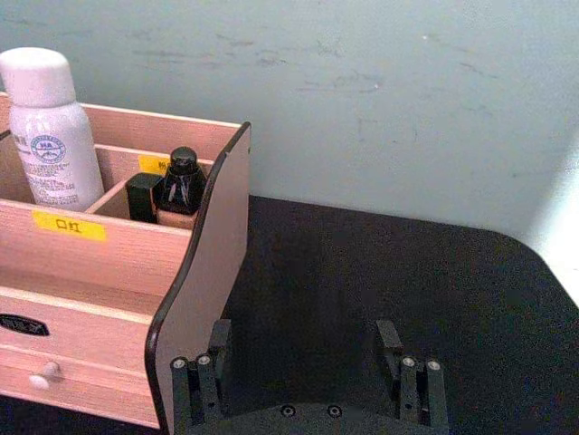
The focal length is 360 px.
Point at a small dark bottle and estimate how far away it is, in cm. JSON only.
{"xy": [184, 181], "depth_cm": 22.9}
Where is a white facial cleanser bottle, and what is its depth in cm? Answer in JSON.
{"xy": [49, 122], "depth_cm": 21.4}
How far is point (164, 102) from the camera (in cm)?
42.7
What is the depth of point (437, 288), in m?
0.35
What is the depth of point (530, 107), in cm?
36.9
